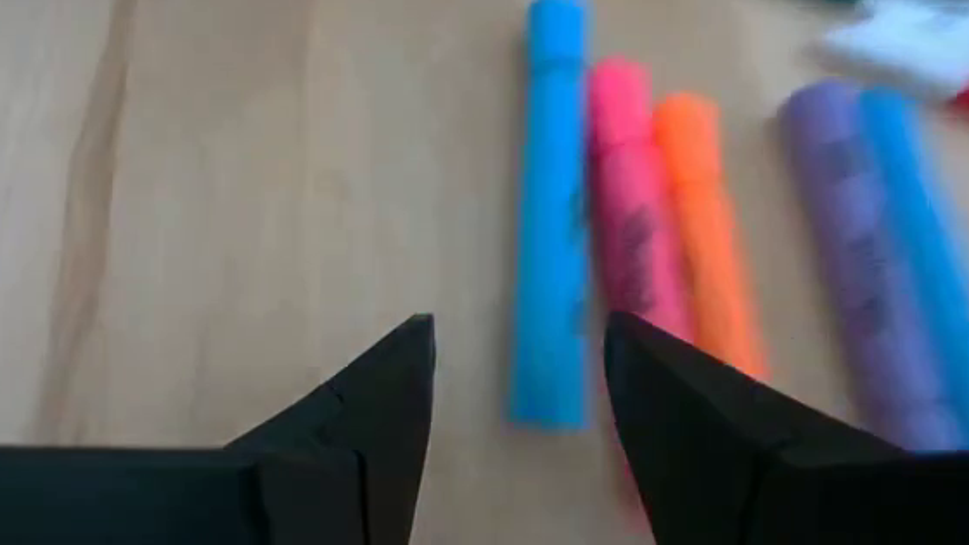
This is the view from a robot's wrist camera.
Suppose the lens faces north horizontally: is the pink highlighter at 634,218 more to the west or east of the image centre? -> east
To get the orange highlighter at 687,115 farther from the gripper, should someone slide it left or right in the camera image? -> right
